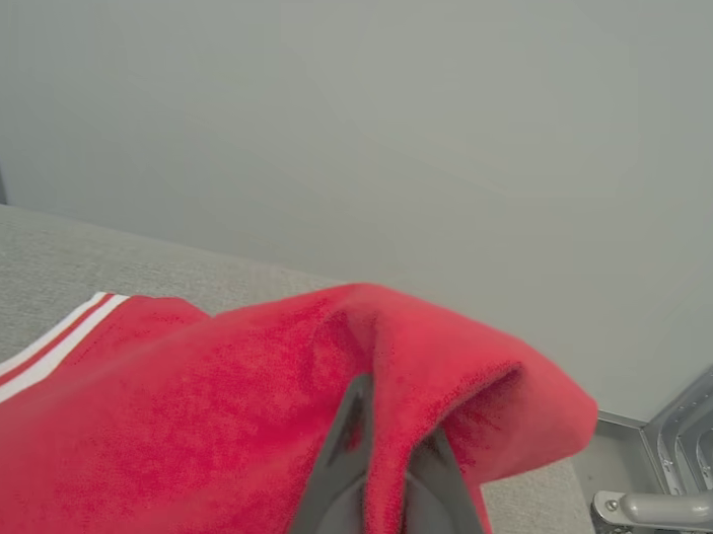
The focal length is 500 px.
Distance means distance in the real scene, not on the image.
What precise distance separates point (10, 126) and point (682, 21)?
634 millimetres

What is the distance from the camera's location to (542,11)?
44.5cm

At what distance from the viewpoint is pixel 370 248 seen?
590 millimetres

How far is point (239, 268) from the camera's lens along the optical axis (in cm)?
33.0

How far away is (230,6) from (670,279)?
0.55m

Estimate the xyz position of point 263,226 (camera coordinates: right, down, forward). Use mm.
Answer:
(-106, -44, 582)

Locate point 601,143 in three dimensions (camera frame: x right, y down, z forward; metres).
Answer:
(0.239, -0.120, 0.501)

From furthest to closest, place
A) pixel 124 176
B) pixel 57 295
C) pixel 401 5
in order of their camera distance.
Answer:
pixel 124 176
pixel 401 5
pixel 57 295

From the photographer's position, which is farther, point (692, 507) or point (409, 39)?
point (692, 507)

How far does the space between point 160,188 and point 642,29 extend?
1.588 feet

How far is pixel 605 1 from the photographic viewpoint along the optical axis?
1.430 feet

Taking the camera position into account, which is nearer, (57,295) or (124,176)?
(57,295)

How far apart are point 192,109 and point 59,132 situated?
5.65 inches

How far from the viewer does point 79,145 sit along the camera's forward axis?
1.780ft

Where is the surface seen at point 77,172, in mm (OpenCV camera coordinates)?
(-297, -98, 561)

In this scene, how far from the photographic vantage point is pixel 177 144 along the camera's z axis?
53.4 centimetres

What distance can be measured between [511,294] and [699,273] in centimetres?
21.8

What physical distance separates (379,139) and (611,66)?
0.711 ft

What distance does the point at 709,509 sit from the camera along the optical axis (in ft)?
2.08

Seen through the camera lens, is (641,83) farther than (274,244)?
No

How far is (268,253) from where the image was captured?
0.60 m

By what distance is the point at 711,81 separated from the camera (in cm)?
46.0

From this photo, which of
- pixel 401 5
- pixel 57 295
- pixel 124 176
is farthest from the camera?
pixel 124 176
